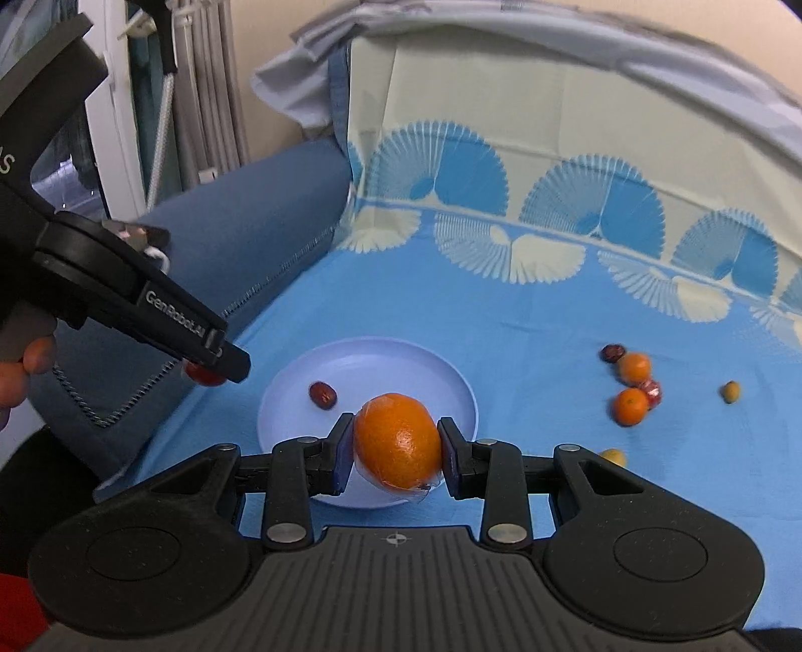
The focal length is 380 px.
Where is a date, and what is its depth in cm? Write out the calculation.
Location: (323, 395)
Edge pixels: (310, 384), (334, 405)
Size in the image = √((334 - 310)² + (405 - 384)²) = 32 px
Actual size ≈ 3.1 cm
Depth = focal length · actual size / size in the image = 380 · 3.1 / 32 = 36.8 cm
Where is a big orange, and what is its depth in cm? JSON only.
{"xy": [399, 441], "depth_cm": 12.1}
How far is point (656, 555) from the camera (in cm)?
4.3
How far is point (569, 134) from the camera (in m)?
0.519
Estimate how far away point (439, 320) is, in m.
0.473
